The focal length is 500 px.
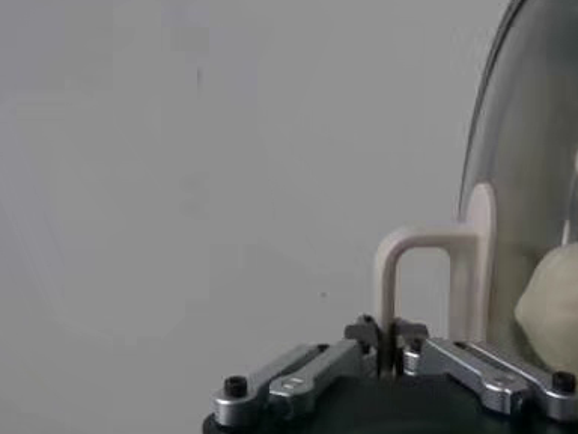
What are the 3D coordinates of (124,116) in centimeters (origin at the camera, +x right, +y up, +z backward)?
(-16.7, 10.3, -53.6)

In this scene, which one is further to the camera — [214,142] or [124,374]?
[124,374]

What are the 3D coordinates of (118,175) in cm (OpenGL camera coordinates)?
(-17.5, 4.3, -54.3)

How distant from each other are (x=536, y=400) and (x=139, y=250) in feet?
1.529

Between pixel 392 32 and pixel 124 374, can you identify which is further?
pixel 124 374

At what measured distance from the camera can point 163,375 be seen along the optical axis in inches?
22.17

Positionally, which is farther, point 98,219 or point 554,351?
point 98,219

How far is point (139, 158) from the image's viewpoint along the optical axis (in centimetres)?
53.9

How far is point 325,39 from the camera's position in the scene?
50.8cm

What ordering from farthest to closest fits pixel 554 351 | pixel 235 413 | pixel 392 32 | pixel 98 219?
pixel 98 219 > pixel 392 32 > pixel 554 351 > pixel 235 413

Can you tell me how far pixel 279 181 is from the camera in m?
0.529

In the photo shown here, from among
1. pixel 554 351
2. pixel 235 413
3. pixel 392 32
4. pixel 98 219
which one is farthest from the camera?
pixel 98 219

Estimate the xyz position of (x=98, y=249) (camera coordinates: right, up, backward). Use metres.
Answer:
(-0.198, -0.034, -0.554)

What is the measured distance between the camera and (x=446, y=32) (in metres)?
0.494

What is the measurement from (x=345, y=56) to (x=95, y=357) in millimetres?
419

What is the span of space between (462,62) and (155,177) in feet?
1.124

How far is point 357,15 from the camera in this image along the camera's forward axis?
1.648 feet

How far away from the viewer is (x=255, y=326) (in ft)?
1.796

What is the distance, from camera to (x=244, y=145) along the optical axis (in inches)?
20.77

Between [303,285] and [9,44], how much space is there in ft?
1.268

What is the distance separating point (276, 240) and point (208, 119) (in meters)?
0.143

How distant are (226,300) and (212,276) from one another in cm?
3.0

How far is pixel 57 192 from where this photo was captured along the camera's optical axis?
0.552 meters
